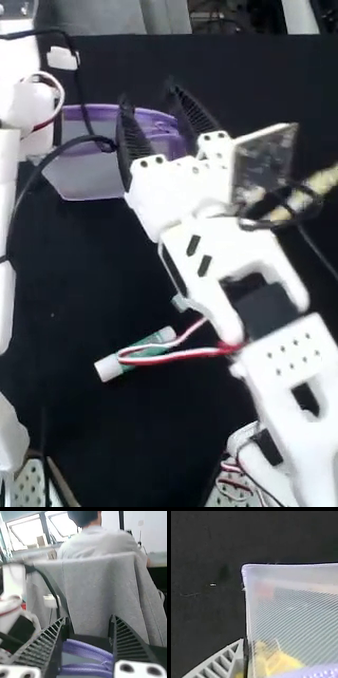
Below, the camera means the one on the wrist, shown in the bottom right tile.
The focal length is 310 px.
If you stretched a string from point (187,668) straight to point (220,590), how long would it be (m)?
I'd say 0.084 m.

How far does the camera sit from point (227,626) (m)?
0.319 m or so.

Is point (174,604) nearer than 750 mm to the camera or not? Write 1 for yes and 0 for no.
1

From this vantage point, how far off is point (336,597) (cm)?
Approximately 24.3 cm.

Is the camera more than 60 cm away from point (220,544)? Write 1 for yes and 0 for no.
0

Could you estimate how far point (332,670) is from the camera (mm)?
Looks like 103 mm.

